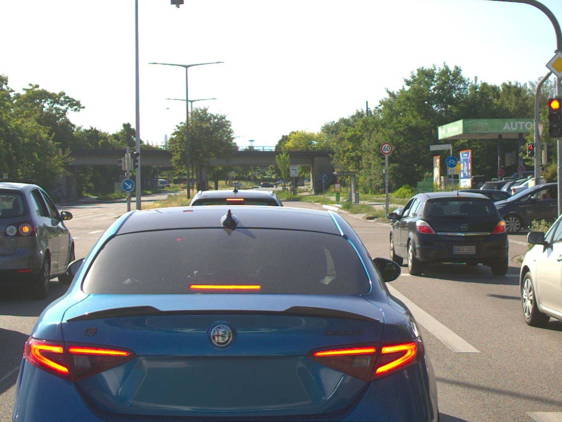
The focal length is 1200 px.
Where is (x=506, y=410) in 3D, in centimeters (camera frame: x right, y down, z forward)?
(159, 139, 848)

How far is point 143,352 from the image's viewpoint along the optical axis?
4.57 meters

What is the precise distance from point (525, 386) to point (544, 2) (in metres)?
16.6

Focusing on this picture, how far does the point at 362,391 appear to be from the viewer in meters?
4.63

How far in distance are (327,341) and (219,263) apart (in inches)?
20.3

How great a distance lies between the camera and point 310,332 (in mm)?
4575

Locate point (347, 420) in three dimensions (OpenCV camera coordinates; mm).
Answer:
(257, 802, 4647)

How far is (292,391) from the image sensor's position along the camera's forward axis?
15.4 ft

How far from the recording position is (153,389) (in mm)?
4617

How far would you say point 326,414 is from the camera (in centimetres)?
465

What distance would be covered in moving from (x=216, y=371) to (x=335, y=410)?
0.49m

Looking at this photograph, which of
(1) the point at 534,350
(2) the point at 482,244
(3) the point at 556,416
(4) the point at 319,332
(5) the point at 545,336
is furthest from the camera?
(2) the point at 482,244

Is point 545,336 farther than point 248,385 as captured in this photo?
Yes

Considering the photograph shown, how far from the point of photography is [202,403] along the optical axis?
4.64 meters

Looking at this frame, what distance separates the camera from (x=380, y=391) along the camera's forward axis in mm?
4625

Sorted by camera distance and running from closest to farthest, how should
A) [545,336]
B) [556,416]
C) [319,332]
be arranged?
[319,332] < [556,416] < [545,336]

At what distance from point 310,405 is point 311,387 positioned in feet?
0.23

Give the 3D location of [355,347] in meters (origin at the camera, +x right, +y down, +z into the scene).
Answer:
(0.28, 0.51, 4.55)

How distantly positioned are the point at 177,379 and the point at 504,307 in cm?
1191

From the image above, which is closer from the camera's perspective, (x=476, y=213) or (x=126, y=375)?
(x=126, y=375)

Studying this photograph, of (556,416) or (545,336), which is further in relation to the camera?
(545,336)

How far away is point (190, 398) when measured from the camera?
15.0 feet

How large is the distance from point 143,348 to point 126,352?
0.07 m
